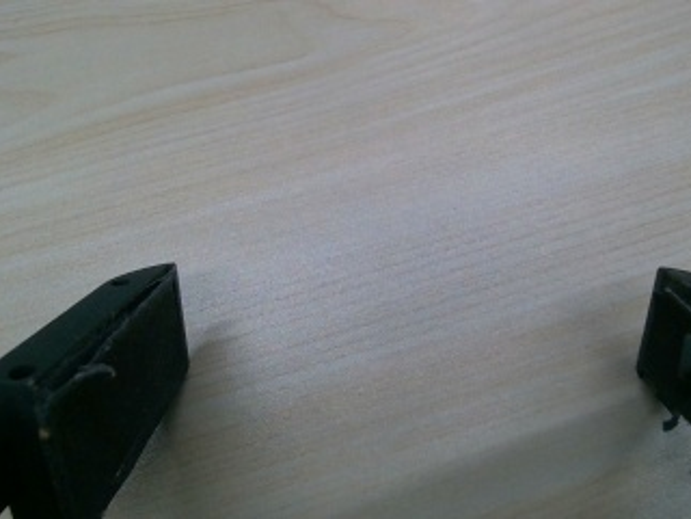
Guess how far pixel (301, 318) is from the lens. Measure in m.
0.115 m.

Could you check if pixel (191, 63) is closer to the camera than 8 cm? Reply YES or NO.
NO

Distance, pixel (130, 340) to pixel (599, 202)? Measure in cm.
Looks like 11.4 cm.

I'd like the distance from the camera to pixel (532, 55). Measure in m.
Close to 0.138 m.

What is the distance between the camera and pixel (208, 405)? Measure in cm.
I'd say 10.9 cm.

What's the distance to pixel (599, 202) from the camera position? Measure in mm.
Somewhere near 120 mm.

